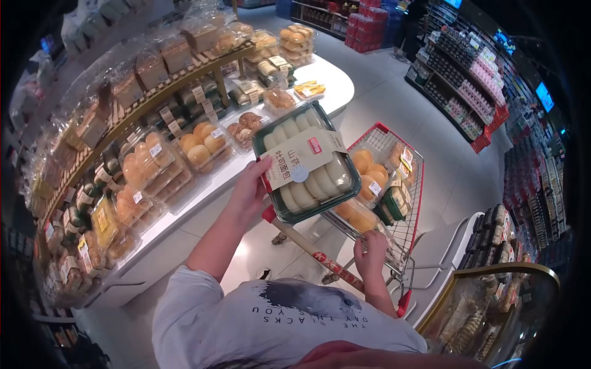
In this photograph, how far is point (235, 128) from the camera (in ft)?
2.785

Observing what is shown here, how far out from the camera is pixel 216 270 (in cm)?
32.4

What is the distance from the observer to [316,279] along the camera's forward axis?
1231 mm

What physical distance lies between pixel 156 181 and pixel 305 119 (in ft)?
1.952

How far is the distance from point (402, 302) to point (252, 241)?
1088 mm

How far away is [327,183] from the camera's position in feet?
1.009

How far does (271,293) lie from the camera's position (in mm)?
279

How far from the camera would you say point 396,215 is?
0.719 metres

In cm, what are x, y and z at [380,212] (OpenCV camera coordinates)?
(41.6, 14.0, 79.1)

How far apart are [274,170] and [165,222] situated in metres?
0.699

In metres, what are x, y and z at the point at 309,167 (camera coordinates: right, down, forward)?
(0.031, -0.023, 0.296)

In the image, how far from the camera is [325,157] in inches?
11.37

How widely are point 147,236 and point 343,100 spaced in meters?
1.300

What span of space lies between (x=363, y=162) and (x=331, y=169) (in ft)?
1.508

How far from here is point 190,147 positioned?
28.33 inches

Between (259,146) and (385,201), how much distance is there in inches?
23.93

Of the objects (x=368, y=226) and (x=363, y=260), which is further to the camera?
(x=368, y=226)

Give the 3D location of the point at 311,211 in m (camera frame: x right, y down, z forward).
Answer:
(0.039, 0.053, 0.332)

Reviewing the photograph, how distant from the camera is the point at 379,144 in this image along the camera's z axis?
41.31 inches
